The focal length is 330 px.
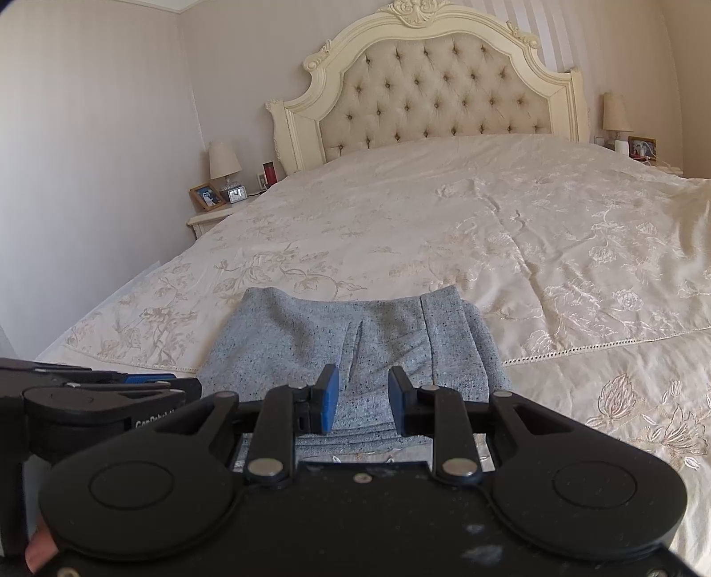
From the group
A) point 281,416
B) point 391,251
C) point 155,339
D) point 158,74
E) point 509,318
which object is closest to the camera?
point 281,416

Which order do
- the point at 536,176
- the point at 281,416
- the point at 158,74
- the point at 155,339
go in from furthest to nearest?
the point at 158,74 → the point at 536,176 → the point at 155,339 → the point at 281,416

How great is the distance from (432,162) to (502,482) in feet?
4.692

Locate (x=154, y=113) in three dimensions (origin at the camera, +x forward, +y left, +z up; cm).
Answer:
(145.5, 123.6, 105.7)

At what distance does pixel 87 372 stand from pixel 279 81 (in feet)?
6.778

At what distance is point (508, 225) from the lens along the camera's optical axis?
0.601 meters

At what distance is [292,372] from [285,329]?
0.088m

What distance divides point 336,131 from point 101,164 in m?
1.309

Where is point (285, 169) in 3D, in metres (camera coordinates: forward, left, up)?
(1.910, 0.491, 0.757)

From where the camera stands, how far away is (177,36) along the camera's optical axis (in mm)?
1484

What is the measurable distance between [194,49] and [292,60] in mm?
768

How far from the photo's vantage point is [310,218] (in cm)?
89.7

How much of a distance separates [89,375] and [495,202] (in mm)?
843

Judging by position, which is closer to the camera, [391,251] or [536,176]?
[391,251]

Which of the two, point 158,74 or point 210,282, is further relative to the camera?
point 158,74

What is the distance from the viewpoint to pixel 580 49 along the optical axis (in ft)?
4.233

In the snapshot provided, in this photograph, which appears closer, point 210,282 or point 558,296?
point 558,296

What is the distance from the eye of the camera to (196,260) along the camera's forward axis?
72.0cm

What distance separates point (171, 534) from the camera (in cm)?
3.4

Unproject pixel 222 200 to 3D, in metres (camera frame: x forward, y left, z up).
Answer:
(1.892, 0.888, 0.576)

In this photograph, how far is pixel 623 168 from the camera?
2.854 ft

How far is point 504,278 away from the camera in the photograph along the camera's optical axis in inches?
17.26

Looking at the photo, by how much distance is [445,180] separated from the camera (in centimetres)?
108.6
